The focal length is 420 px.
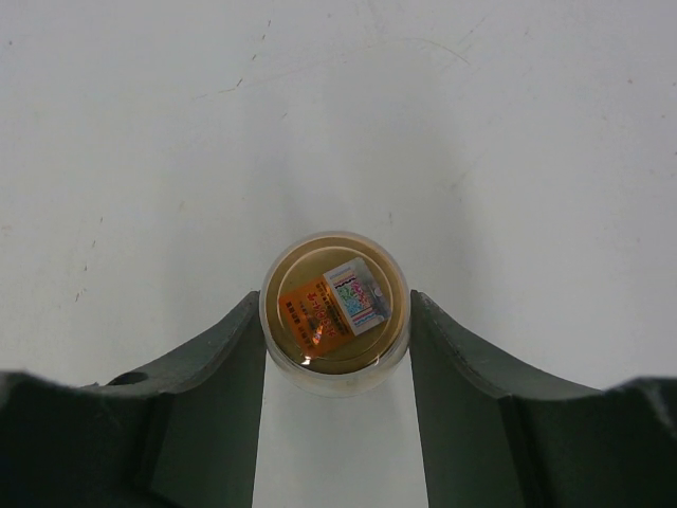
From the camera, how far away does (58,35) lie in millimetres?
265

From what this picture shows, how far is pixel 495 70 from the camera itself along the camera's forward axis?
0.236 metres

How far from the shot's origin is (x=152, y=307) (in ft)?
0.728

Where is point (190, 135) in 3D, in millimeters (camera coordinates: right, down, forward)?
(-90, -71, 242)

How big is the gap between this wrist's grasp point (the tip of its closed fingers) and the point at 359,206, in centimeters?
8.8

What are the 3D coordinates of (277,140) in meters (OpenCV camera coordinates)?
(-0.038, -0.067, 0.237)

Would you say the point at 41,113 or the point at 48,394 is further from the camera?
the point at 41,113

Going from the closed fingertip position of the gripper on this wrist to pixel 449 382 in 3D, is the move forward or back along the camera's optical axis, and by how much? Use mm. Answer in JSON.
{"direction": "back", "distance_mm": 54}

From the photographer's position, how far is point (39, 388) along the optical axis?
4.0cm

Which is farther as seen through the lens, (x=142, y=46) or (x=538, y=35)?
(x=142, y=46)

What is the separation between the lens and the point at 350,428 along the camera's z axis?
20.1 cm

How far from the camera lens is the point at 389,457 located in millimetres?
197

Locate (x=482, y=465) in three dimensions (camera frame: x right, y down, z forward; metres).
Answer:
(0.025, 0.037, 0.073)

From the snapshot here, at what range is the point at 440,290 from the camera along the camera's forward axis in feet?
0.695

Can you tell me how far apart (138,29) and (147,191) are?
4.42 inches

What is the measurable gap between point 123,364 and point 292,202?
0.407ft

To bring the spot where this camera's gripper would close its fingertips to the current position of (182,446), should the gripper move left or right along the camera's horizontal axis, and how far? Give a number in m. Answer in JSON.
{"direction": "left", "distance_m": 0.025}

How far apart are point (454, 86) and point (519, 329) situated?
140 millimetres

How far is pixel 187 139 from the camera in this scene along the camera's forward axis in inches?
9.53

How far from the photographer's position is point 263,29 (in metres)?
0.254

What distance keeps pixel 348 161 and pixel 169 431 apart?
0.189 metres

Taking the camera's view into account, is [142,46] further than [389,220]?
Yes

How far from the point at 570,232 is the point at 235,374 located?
188 mm

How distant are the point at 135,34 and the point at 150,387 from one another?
27.1 cm

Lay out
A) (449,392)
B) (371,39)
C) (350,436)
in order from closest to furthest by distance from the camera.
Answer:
(449,392), (350,436), (371,39)

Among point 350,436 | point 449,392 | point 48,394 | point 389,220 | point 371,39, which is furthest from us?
point 371,39

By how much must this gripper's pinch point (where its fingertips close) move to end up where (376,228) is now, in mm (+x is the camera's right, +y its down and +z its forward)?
(19, -32, 72)
